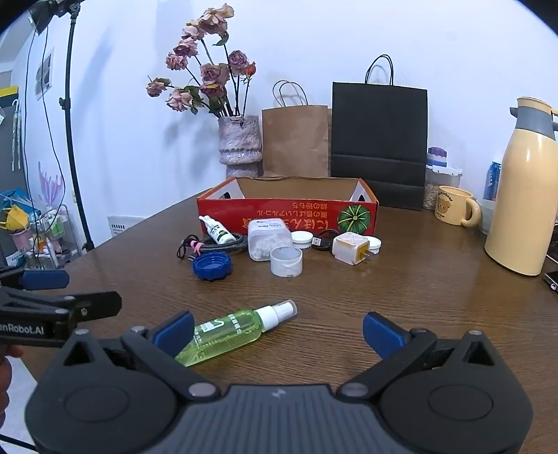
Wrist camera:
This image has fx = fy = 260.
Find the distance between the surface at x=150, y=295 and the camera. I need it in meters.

0.310 meters

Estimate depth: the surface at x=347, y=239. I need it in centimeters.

37.4 centimeters

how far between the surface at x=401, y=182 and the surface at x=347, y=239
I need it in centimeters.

35.0 centimeters

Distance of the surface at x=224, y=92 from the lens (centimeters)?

59.5 centimeters

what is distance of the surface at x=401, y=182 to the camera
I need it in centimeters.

59.9 centimeters

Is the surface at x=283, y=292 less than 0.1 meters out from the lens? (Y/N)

N

